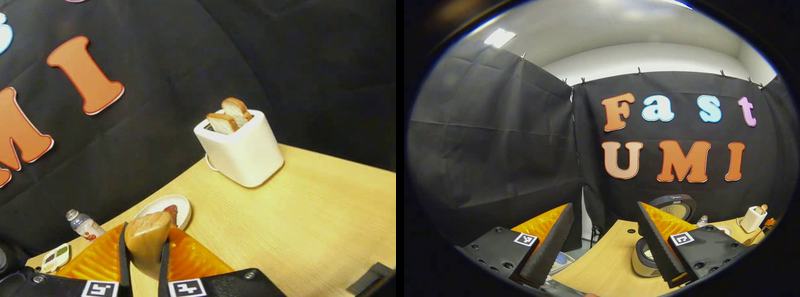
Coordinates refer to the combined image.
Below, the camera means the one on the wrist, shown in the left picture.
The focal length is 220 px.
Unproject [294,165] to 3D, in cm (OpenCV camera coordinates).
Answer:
(24.2, 5.1, 48.0)

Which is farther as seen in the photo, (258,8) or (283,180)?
(258,8)

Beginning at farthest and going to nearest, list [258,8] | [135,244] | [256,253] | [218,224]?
1. [258,8]
2. [218,224]
3. [256,253]
4. [135,244]

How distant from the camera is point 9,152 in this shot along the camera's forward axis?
52.8 cm

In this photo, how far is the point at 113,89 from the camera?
2.117 feet

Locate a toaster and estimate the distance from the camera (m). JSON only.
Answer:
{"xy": [241, 150], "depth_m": 0.434}

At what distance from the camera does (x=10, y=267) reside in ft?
0.914

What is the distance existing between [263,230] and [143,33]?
77.4cm

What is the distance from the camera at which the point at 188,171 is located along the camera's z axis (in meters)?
0.765

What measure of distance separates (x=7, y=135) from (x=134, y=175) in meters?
0.522

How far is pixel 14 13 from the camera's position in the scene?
393mm

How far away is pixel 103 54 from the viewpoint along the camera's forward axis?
60.0cm

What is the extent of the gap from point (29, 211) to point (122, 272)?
85.1 centimetres

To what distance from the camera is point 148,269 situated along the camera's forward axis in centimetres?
10.9

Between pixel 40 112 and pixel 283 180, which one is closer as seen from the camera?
pixel 283 180

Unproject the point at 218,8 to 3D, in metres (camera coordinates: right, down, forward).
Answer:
(0.125, -0.605, 0.643)

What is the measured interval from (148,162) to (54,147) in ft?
1.161

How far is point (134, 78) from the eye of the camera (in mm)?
664

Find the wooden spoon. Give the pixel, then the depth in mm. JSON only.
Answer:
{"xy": [145, 241], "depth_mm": 102}
